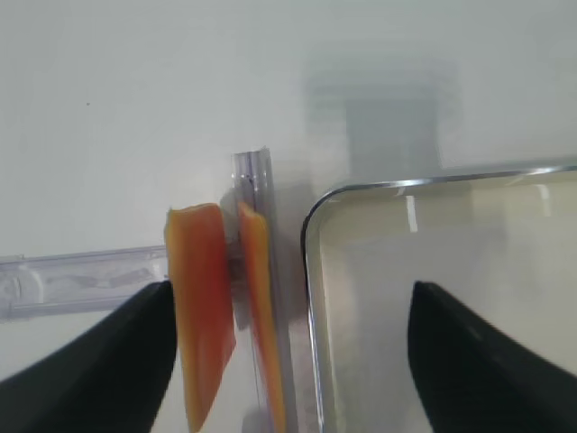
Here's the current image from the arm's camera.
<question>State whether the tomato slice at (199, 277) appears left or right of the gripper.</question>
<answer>Left.</answer>
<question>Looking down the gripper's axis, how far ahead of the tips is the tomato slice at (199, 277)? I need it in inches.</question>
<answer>Approximately 2.3 inches.</answer>
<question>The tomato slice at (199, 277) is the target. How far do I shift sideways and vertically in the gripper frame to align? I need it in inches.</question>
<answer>Left: 1.5 inches, down: 1.1 inches.</answer>
